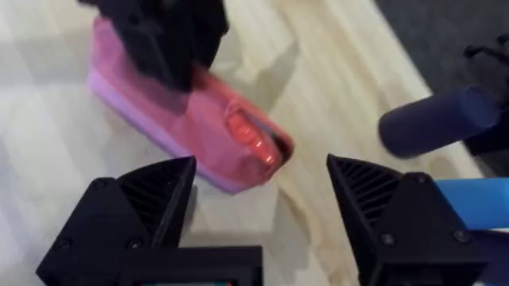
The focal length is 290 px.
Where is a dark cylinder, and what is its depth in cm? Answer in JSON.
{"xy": [444, 118], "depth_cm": 33.1}
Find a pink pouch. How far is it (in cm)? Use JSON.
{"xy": [203, 123], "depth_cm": 28.0}
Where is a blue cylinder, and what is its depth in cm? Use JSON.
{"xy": [478, 195], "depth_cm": 35.4}
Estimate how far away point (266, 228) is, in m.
0.336
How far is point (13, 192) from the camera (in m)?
0.275
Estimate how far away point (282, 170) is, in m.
0.360
